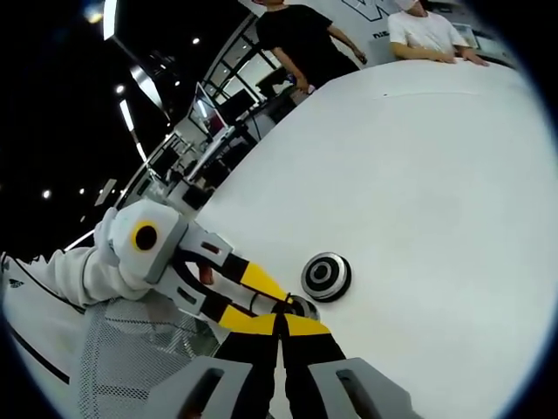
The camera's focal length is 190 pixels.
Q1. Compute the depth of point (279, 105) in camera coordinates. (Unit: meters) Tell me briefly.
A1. Around 1.669 m.

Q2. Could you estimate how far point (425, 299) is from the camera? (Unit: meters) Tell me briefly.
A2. Estimated at 0.096 m.

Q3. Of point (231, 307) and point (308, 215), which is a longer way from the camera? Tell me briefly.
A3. point (308, 215)

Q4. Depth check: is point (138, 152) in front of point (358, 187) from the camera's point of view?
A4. No

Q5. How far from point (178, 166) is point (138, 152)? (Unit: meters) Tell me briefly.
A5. I get 1.531 m.

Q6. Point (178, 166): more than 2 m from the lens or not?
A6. Yes

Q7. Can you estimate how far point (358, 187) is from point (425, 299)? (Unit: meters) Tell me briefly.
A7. I'd say 0.149 m.

